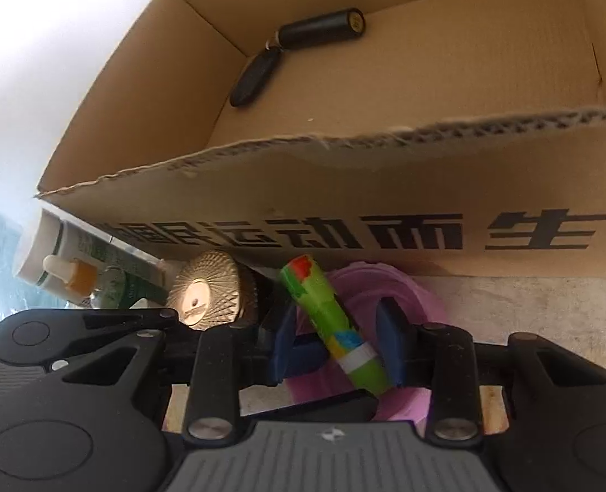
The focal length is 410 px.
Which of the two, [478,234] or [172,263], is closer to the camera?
[478,234]

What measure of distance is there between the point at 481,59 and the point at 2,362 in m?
0.286

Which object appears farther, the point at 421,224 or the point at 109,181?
the point at 109,181

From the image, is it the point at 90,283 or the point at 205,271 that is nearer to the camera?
the point at 205,271

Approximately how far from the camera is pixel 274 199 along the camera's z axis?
0.430 feet

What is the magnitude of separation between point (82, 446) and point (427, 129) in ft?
0.266

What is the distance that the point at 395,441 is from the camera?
0.056m

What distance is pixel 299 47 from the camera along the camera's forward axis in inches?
12.59

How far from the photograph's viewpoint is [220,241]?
0.205 m

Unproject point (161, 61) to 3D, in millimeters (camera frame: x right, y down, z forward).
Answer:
(-121, -151, 310)

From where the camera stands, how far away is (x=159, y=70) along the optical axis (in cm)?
31.0

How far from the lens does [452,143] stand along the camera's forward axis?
7.6cm

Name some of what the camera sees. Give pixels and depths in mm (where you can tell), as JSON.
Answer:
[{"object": "black keyring", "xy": [318, 30]}, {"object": "green tube", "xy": [333, 332], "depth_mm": 147}]

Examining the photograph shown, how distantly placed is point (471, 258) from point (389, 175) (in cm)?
6.7

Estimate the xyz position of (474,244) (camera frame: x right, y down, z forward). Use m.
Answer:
(0.056, 0.000, 0.128)

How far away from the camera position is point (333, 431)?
5.9 cm

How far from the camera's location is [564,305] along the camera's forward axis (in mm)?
141

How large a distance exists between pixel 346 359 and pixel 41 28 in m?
0.984
